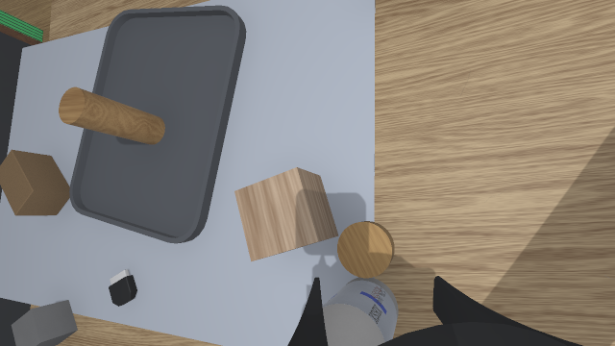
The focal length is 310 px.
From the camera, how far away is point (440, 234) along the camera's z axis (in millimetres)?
231

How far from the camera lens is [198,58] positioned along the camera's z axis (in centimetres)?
33.1

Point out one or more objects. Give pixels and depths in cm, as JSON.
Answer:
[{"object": "plug", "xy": [122, 288], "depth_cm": 32.1}, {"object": "tray", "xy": [192, 107], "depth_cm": 32.5}, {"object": "cylinder", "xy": [365, 249], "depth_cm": 22.9}, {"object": "block", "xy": [284, 213], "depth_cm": 21.9}, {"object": "box", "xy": [33, 184], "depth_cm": 34.6}, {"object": "bottle", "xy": [360, 314], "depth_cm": 16.3}]

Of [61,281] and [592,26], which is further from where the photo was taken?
[61,281]

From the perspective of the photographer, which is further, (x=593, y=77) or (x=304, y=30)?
(x=304, y=30)

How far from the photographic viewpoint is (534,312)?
0.675 feet

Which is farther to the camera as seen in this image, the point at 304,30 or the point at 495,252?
the point at 304,30

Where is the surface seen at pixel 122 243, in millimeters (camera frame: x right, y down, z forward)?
(-204, 78, 341)

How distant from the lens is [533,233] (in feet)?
0.69

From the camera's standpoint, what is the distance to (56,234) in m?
0.38

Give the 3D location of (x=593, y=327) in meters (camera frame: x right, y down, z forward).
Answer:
(0.180, 0.097, 0.194)

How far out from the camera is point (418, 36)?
0.26m

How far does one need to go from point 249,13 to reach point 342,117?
0.507 ft

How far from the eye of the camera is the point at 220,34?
32.4cm

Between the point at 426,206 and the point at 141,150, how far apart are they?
0.30 m

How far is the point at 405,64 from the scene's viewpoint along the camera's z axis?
25.6 cm

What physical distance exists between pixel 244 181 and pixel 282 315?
12.5cm

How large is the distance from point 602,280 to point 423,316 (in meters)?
0.11
